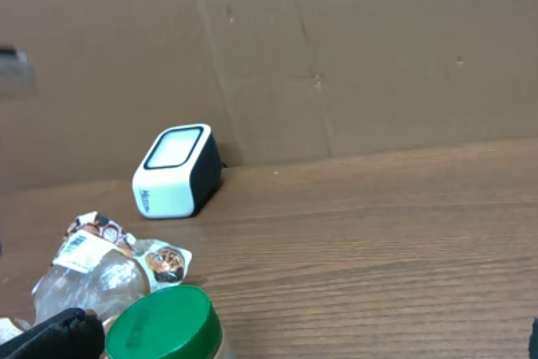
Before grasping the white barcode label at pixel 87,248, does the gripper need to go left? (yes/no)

yes

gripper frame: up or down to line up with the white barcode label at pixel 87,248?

down

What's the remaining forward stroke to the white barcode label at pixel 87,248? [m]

approx. 0.280 metres

